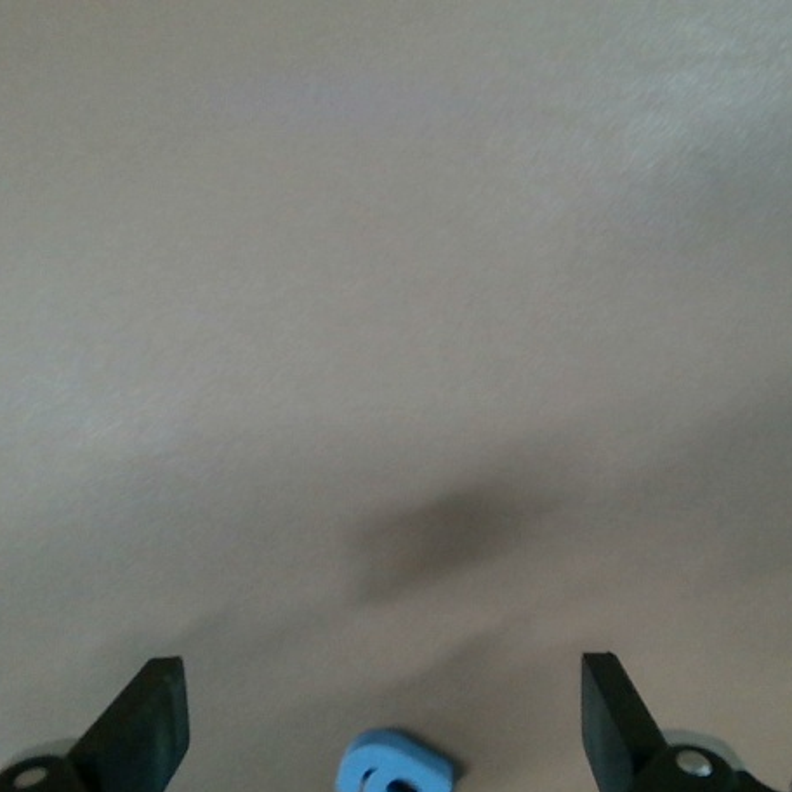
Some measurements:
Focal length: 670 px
What's the left-right, up-down, front-back correction to get the jaws on the small blue letter? Answer in m.
Right by 0.003 meters, then down by 0.060 meters, then forward by 0.041 meters.
